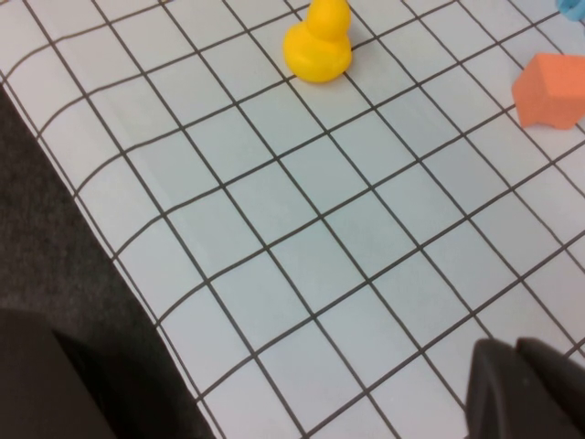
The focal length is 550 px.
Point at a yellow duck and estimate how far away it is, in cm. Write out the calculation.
Pixel: (319, 44)
Edges: (283, 41), (349, 41)
Size in the image = 349 - 283 = 66 px
Actual size: about 4.4 cm
Distance = focal length * actual size / size in the image = 550 * 4.4 / 66 = 36.7 cm
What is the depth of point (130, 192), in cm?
32.8
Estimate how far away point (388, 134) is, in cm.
36.6
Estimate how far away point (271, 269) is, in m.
0.32
